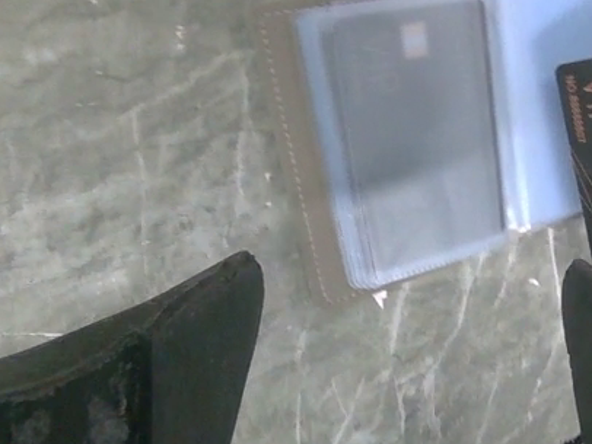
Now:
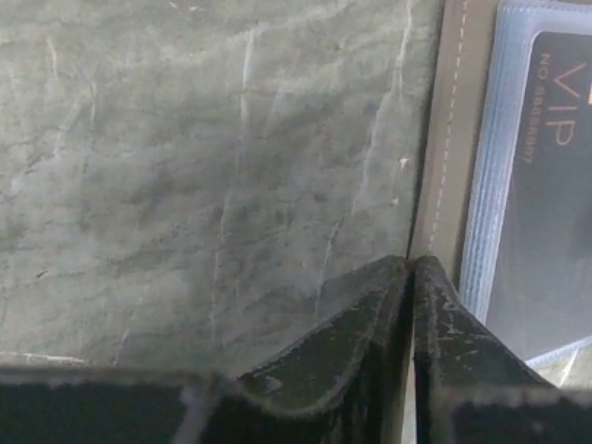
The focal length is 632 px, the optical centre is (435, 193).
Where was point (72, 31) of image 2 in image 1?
[19, 132]
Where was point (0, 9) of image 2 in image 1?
out of view
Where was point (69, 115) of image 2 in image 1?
[27, 182]
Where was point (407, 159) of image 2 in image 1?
[270, 173]
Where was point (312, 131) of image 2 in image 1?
[193, 166]
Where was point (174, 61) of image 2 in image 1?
[86, 138]
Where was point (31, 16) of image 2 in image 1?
out of view
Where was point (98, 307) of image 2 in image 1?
[71, 300]
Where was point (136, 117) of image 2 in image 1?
[70, 176]
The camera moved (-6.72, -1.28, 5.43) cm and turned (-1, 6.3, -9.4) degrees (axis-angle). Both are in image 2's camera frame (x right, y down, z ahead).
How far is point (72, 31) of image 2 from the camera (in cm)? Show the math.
Same point in image 1: (19, 132)
Lens distortion: small
Corrected for the turn = (19, 132) rotated by (1, -6.3, 9.4) degrees = (-71, 36)
Disparity in x = -71 - 72 = -143 px
Pixels from centre = -71 - 435 = -506 px
Depth = (focal length × move right - pixels from centre × move ahead) / disparity = (632 × (-6.72) - (-506) × 5.43) / (-143) = (-4247.04 - (-2747.58)) / (-143) = -1499.46 / (-143) = 10.5 cm
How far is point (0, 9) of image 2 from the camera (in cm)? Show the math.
Same point in image 1: out of view, so can't triangulate
Estimated depth ≈ 9.6 cm
